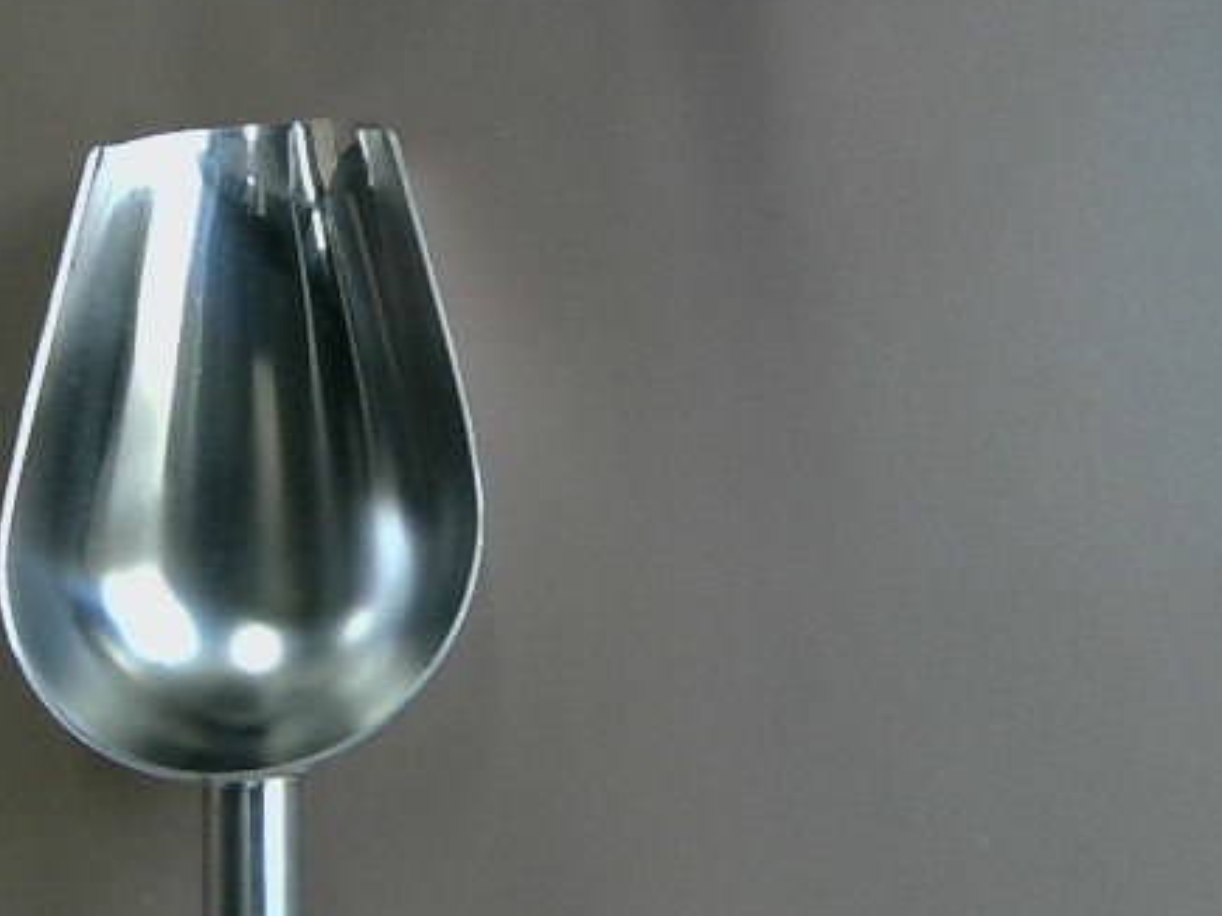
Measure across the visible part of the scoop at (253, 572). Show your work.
True size ≈ 9.5 cm
Opposite edges: (2, 519), (461, 617)
Size in the image = √((461 - 2)² + (617 - 519)²) = 469 px
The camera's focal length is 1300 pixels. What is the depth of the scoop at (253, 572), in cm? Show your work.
Depth = focal length · true size / size in the image = 1300 · 9.5 / 469 = 26.3 cm
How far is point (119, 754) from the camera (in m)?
0.246
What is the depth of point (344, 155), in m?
0.292
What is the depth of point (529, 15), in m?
0.309
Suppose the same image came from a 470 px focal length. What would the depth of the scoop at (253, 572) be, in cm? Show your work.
Depth = focal length · true size / size in the image = 470 · 9.5 / 469 = 9.5 cm
